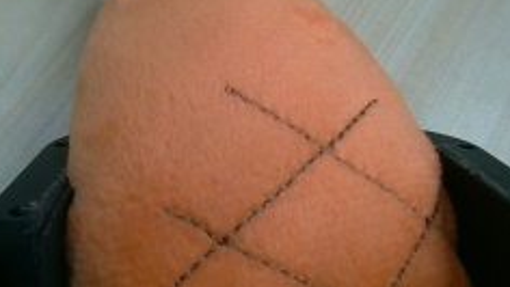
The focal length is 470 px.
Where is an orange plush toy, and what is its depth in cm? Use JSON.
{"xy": [269, 275], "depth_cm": 6.3}
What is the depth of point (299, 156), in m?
0.07
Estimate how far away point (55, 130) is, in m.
0.12
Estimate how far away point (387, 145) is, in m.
0.07
